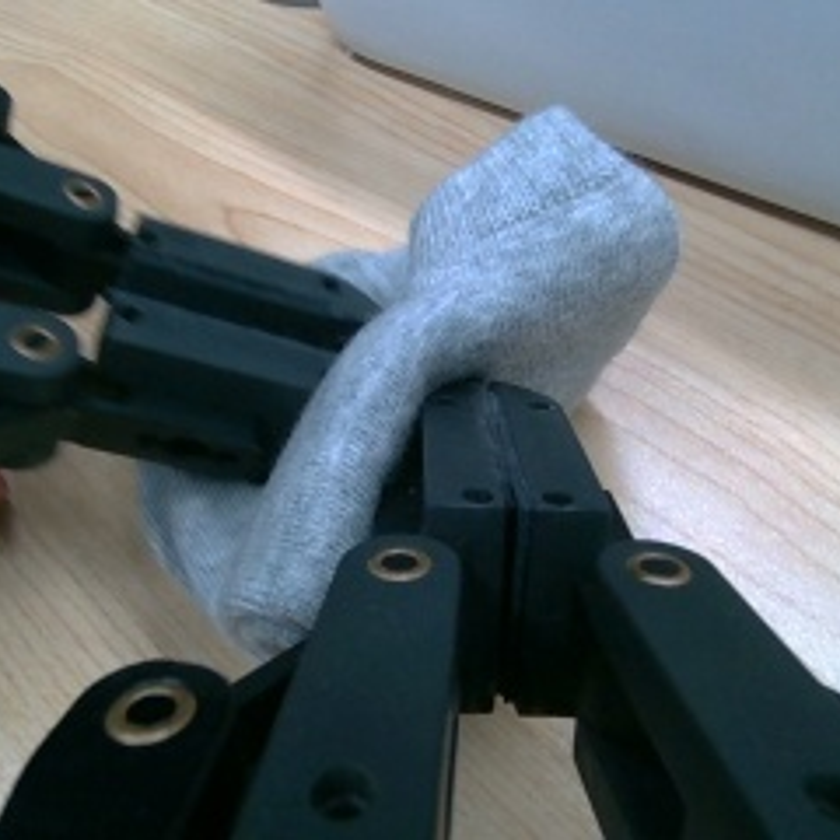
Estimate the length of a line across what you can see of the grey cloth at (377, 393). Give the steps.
Real size ~ 8.2 cm
Endpoints: (170, 570), (639, 170)
Size in pixels = sqrt((639 - 170)**2 + (570 - 170)**2) = 616 px
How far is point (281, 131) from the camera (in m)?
0.204
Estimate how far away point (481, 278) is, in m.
0.090
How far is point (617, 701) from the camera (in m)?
0.069
